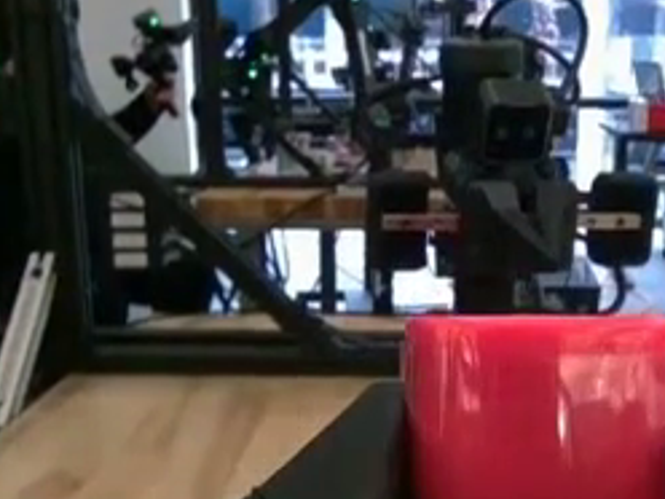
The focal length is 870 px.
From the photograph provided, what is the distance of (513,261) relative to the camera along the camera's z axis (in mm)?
507

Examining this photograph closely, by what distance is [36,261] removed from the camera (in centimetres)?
76.7

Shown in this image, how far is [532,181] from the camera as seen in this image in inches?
21.21

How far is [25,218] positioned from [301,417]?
0.956 ft

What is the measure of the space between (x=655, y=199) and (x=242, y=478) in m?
0.325

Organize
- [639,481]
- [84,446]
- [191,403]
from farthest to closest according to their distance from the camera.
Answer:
[191,403], [84,446], [639,481]

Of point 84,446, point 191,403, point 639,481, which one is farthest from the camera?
point 191,403

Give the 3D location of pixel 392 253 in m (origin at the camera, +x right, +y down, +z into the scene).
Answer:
(0.040, 0.003, 0.555)

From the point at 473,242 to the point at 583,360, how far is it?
453 millimetres

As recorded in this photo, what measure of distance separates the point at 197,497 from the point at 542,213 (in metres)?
0.276

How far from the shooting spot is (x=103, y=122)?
75.4 cm

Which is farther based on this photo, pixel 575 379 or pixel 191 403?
pixel 191 403

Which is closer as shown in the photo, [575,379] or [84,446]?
[575,379]

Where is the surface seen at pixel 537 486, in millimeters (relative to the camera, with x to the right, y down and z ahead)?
(21, 24, 87)

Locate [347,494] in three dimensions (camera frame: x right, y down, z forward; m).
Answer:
(0.001, 0.021, 0.074)

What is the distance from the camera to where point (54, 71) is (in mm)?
745

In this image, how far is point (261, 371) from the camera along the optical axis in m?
0.770

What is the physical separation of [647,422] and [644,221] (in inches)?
19.77

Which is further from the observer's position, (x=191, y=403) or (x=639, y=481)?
(x=191, y=403)

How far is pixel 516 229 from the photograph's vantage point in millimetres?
498

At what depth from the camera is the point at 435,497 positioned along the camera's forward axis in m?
0.090

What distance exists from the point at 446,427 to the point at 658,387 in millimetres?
23

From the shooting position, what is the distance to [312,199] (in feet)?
5.659
